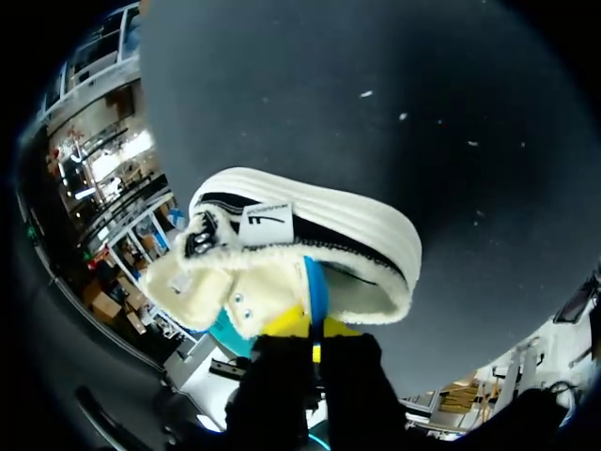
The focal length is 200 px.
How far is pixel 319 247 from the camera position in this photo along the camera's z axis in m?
0.106

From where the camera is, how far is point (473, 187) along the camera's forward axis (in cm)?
7.9

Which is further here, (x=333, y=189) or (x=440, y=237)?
(x=333, y=189)

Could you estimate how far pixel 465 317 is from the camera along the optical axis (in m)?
0.132

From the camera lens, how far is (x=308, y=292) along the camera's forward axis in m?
0.101

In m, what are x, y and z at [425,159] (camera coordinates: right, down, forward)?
(0.062, -0.045, 0.089)

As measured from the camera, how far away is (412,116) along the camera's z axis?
79mm

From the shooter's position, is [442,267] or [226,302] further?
[226,302]

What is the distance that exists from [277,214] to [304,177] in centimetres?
4.3

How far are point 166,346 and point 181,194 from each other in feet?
15.149

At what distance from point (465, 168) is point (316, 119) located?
0.310 feet

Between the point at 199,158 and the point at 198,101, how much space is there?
0.281 ft

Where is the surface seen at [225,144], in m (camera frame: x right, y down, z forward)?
(-0.091, -0.100, 0.174)

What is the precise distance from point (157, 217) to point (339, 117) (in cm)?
291.8

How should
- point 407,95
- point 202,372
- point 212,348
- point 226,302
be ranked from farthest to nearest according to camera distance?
point 212,348
point 202,372
point 226,302
point 407,95

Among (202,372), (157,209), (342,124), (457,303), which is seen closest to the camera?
(342,124)

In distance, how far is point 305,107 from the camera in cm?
10.8

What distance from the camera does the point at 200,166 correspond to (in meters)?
0.232

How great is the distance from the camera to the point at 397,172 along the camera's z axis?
10.4 cm

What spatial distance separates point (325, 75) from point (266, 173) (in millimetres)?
100

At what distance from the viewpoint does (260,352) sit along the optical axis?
0.067 m

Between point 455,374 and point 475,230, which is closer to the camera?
point 475,230

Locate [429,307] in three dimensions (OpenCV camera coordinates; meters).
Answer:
(0.109, 0.063, 0.153)
